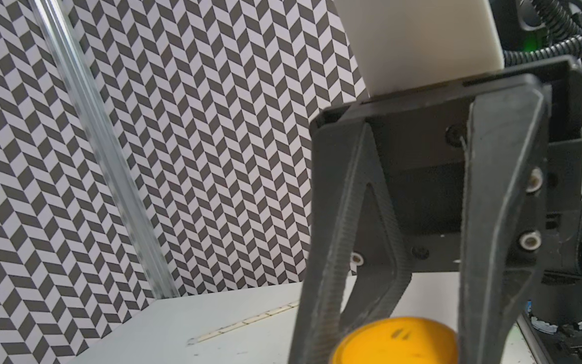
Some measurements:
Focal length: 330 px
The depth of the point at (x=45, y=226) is 0.652 metres.
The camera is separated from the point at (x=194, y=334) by 0.570 metres.
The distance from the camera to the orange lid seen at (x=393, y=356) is 0.071 metres.
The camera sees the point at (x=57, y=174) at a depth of 0.691 metres.
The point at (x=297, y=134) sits 0.691 metres from the camera.
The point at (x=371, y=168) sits 0.120 metres from the camera.
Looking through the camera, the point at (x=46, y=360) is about 0.589 metres away.
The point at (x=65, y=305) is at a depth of 0.636 metres.
